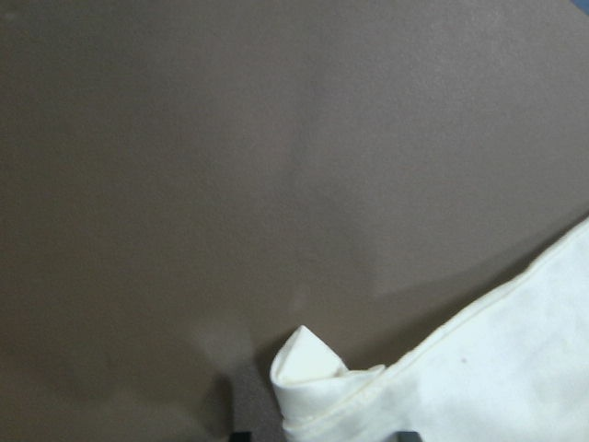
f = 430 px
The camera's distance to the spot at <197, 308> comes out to 15.6 cm.
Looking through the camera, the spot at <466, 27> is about 17.4 cm away.
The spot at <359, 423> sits 14.9 cm from the camera.
